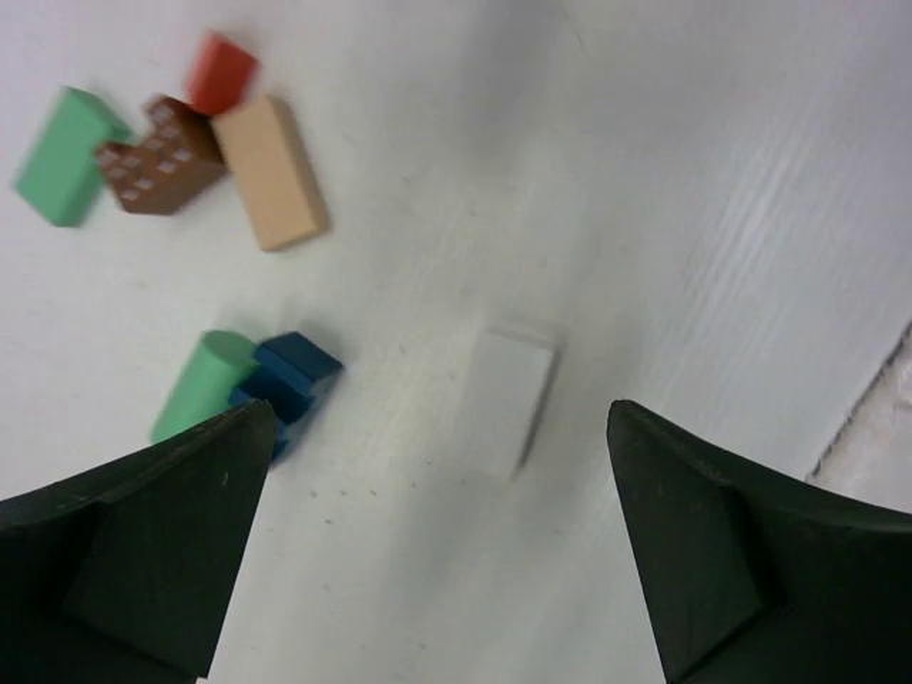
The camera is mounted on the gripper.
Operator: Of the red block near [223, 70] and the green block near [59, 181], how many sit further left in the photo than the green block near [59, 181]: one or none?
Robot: none
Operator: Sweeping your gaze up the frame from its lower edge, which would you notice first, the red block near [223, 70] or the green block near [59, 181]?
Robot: the green block
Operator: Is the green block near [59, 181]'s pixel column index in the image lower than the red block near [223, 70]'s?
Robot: yes
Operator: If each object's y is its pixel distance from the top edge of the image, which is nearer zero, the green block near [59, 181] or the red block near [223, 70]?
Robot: the red block
